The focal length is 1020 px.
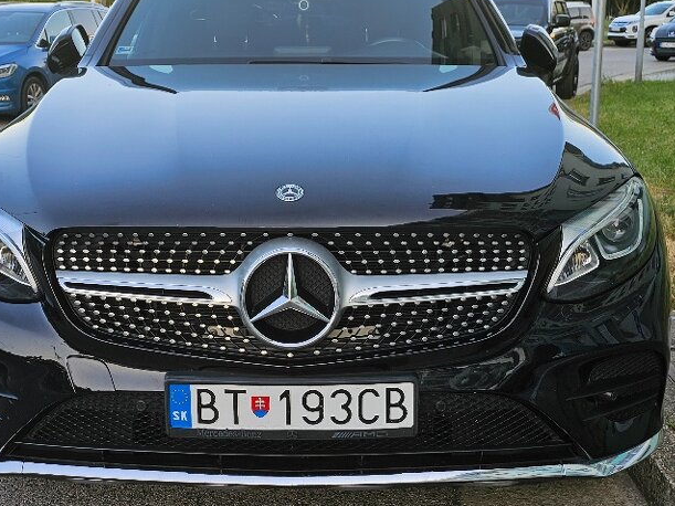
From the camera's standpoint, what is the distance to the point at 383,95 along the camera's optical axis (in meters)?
2.98

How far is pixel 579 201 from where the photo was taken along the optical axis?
238 cm

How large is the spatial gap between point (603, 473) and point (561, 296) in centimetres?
43

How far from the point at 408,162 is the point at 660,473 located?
1.11m

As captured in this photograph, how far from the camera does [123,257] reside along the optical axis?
225 cm

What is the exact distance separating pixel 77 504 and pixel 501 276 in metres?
1.37

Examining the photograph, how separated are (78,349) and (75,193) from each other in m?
0.37

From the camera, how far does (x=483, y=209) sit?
2.29 m

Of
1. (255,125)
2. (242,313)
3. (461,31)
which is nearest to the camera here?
(242,313)

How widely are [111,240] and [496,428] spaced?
95 cm

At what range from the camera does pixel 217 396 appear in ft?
7.18

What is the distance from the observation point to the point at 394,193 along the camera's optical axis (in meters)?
2.29

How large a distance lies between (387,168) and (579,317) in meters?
0.55

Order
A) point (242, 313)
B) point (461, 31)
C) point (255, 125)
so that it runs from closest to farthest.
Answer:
point (242, 313) → point (255, 125) → point (461, 31)

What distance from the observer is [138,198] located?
2.30 metres

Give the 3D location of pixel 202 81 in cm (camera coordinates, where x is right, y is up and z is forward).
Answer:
(-42, 54, 322)

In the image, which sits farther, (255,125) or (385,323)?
(255,125)

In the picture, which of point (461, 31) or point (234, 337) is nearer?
point (234, 337)

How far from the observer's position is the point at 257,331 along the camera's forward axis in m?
2.18

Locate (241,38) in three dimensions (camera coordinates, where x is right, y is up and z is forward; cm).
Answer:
(-35, 77, 369)

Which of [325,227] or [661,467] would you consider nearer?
[325,227]

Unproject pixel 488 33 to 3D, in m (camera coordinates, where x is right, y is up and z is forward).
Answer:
(0.55, 0.80, 3.75)

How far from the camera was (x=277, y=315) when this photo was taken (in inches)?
86.1
